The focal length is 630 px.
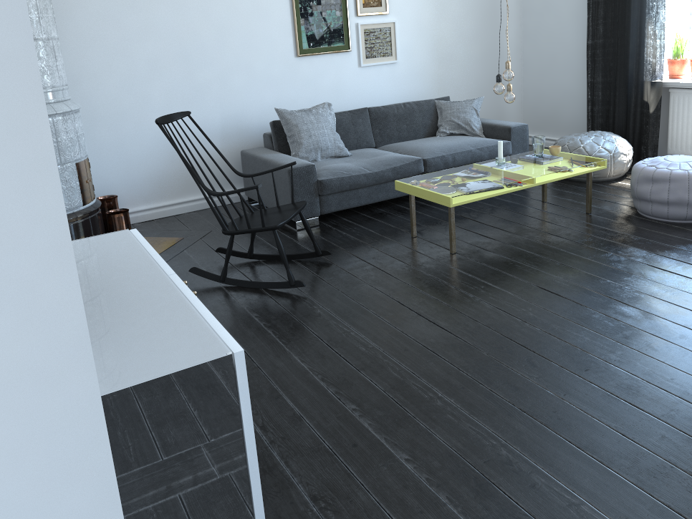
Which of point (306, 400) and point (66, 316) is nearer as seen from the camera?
point (66, 316)

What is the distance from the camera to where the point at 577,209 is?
15.3ft

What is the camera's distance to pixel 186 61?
5.05 metres

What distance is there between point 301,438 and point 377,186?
284 centimetres

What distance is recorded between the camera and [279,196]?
15.7ft

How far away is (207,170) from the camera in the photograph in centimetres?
540

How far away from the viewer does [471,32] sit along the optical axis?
6355 mm

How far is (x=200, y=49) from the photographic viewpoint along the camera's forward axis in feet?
16.6

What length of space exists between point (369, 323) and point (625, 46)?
13.2 ft

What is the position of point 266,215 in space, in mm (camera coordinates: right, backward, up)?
(-479, -3818, 265)

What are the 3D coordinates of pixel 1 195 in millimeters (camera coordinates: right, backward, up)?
(-282, -518, 52)

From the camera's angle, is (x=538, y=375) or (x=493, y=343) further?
(x=493, y=343)

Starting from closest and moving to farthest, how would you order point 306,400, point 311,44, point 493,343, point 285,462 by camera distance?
point 285,462
point 306,400
point 493,343
point 311,44

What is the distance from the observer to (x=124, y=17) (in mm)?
4722

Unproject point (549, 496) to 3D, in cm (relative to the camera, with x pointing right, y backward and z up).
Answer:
(62, -202, -72)

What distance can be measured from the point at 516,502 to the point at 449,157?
11.6 ft

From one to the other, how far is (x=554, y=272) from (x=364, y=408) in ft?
5.35

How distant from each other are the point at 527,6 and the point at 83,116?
4637 millimetres

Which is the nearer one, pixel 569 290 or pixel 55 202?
pixel 55 202

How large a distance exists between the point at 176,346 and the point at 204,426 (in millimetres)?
7469

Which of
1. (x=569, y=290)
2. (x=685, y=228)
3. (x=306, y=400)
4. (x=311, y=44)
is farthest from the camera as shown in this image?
(x=311, y=44)

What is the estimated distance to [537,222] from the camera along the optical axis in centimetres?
444

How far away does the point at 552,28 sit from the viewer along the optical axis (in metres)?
6.31
